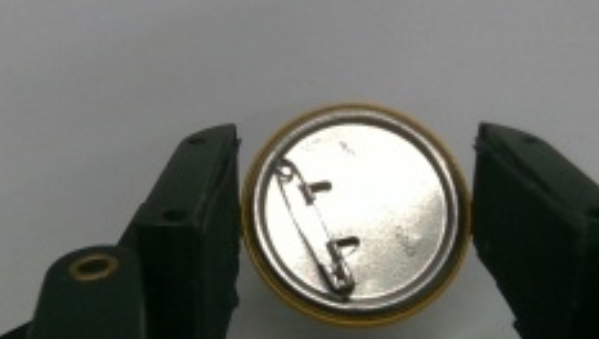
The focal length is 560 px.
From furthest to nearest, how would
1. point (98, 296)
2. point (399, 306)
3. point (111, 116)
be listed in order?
point (111, 116), point (399, 306), point (98, 296)

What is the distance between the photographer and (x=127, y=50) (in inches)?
6.29

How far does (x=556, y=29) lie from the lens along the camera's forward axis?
17.0 cm

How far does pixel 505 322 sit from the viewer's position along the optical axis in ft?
0.436

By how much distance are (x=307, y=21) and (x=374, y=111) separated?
8.0 cm

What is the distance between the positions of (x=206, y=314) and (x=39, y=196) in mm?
84

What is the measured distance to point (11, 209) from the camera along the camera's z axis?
138 mm

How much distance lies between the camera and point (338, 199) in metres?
0.092

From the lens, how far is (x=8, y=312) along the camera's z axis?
0.128 metres

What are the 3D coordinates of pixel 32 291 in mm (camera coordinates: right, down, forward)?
(-62, 28, 130)

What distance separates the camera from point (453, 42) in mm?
166

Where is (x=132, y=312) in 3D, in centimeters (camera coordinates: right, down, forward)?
(-1.8, 1.5, 6.1)

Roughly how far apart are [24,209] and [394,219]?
3.78 inches

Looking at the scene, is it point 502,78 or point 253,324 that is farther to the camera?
point 502,78

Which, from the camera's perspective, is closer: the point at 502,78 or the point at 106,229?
the point at 106,229

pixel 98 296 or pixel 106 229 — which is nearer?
pixel 98 296

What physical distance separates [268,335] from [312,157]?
0.054 metres

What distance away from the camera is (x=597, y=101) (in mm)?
160

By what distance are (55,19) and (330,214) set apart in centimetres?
11.8

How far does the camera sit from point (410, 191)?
0.303 ft

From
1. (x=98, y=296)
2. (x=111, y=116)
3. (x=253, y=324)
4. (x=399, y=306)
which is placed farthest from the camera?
(x=111, y=116)

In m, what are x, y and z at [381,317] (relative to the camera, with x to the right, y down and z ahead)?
(0.013, 0.023, 0.087)
